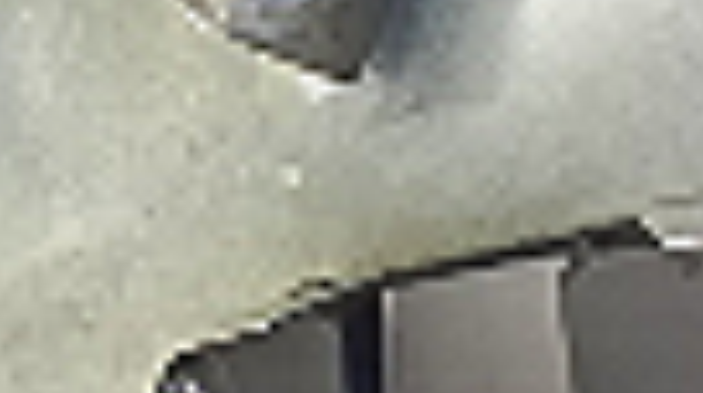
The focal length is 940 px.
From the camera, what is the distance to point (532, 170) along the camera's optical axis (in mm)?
895

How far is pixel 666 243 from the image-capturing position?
0.534m

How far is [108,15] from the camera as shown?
1.320 m

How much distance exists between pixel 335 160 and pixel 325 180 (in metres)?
0.028

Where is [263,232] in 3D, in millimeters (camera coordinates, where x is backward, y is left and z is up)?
(-1143, 101, -43)

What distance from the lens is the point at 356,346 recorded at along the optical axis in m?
0.725

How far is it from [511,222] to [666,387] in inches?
15.60

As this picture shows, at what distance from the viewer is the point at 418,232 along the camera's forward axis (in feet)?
3.244

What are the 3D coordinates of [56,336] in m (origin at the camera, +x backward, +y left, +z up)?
(-1.446, 0.422, -0.203)

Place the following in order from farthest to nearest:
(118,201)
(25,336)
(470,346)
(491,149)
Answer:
(25,336) > (118,201) > (491,149) > (470,346)

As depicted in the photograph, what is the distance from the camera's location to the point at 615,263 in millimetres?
556

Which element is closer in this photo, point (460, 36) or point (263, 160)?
point (460, 36)

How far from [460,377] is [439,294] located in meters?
0.065

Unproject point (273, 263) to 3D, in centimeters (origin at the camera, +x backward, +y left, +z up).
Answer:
(-113.7, 8.8, -7.9)

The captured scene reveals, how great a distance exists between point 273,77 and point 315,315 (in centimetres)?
44.4

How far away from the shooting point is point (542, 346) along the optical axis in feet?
2.105

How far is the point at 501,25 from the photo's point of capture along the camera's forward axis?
0.906 metres

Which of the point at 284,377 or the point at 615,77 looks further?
the point at 615,77

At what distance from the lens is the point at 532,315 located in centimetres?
65.4

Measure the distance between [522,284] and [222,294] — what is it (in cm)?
60.9

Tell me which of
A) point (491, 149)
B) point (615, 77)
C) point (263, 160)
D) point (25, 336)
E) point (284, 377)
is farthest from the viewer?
point (25, 336)

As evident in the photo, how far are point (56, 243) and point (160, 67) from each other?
0.341 metres

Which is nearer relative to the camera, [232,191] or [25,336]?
[232,191]
